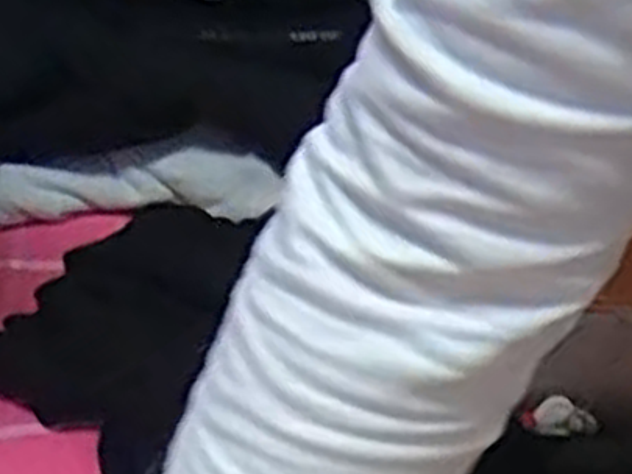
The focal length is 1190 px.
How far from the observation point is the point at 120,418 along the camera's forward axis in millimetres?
904

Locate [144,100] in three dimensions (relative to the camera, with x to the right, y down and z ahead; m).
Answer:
(-0.160, -0.127, 1.103)

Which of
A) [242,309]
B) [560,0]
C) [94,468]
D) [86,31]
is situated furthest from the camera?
[86,31]

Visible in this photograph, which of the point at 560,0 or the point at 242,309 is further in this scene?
the point at 242,309

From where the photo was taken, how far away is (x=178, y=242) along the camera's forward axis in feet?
3.235

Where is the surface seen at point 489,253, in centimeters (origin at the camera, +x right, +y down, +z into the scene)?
(4.9, 0.5, 33.6)

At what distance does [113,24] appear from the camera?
1.107 metres

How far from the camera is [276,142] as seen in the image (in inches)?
44.38

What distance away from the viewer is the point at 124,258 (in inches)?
39.19

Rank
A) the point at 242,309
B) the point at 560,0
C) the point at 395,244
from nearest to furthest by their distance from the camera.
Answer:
the point at 560,0
the point at 395,244
the point at 242,309

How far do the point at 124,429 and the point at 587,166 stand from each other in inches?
25.54

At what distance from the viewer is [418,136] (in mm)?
328

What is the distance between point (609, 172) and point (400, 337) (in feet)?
0.265

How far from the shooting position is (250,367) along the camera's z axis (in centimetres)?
37.3

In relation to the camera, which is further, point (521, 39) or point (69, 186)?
point (69, 186)

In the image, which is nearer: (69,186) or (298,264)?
(298,264)

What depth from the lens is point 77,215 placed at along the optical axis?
1.129 metres

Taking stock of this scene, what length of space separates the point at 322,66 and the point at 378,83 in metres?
0.819

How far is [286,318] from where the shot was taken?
360mm

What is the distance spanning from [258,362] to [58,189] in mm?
768

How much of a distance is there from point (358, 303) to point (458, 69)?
85 mm

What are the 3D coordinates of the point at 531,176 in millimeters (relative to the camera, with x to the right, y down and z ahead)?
(57, -16, 314)

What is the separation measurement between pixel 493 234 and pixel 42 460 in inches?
24.43
